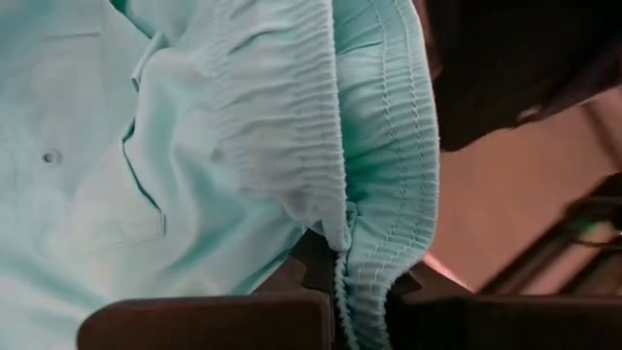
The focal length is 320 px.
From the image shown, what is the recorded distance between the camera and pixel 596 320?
0.115 ft

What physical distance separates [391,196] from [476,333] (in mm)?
61

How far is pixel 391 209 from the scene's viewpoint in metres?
0.094

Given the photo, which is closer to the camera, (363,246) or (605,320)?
(605,320)

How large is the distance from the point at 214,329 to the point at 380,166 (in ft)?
0.242

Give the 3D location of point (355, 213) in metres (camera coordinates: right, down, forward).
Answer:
(0.013, 0.011, 0.100)

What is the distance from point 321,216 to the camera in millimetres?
95

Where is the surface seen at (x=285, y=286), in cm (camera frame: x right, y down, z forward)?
(-0.6, 2.1, 6.1)

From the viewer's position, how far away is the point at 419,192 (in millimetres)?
90

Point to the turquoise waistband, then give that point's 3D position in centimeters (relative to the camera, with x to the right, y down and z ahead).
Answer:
(383, 194), at (2.2, 0.5, 9.8)

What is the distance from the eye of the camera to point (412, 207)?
0.091 m

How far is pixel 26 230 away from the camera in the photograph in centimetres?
20.6

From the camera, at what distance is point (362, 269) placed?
0.230ft

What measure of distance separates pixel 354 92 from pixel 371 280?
0.198 ft

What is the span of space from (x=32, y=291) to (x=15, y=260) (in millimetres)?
23

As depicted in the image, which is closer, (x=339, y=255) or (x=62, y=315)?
(x=339, y=255)

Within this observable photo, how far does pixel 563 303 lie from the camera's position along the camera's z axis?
0.035 meters
